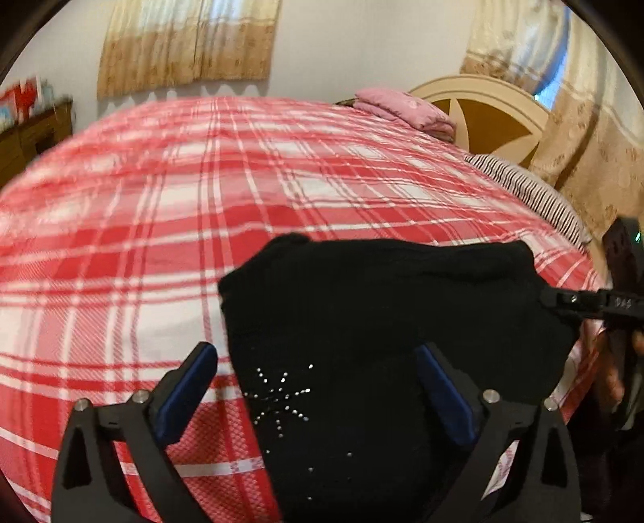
Range to the pink blanket at pixel x=403, y=108?
1) 0.542 m
2) 1.021 m
2
What's the distance to the surface at x=227, y=339 from the camera position?
1) 0.271 m
2) 0.062 m
3) 0.130 m
3
Is the surface at x=291, y=207 or the surface at x=452, y=346 the nearer one?
1) the surface at x=291, y=207
2) the surface at x=452, y=346
2
Which is more close to camera, the surface at x=255, y=249 or the surface at x=184, y=374?
1) the surface at x=255, y=249
2) the surface at x=184, y=374
2
please estimate depth for the surface at x=332, y=338
1) 0.076 m
2) 0.024 m
3) 0.043 m
4) 0.133 m
4
